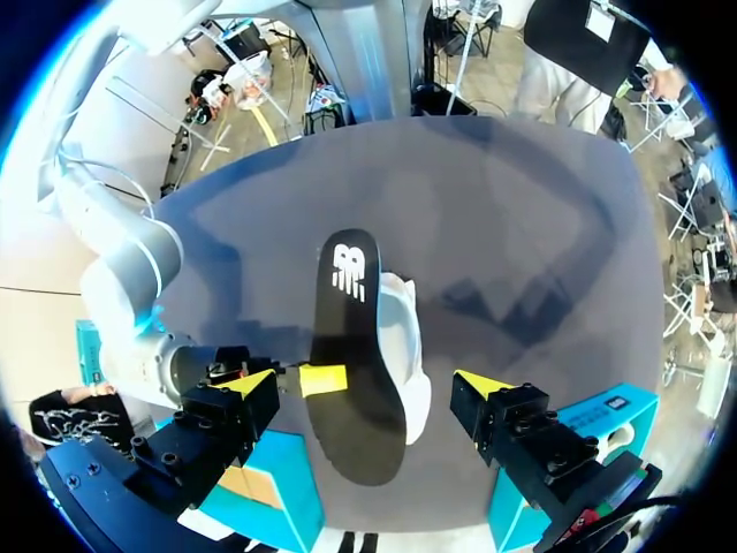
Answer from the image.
**If I'm looking through this camera, how far away is the insole near (349, 346)? No need to be exact.**
Around 18 cm.

**I'm trying to tell which is farther from the camera, the point at (247, 240) or the point at (489, 275).**
The point at (247, 240) is further away.

**Need depth of the point at (375, 233) from the camera. No need to be exact.**
Around 42 cm.

**Next, the distance between the insole near (349, 346) and the point at (375, 233). No need to be exact.**
The distance is about 28 cm.

**How far off is the point at (329, 283) from whoever took this picture? No need to be exact.**
Close to 20 cm.

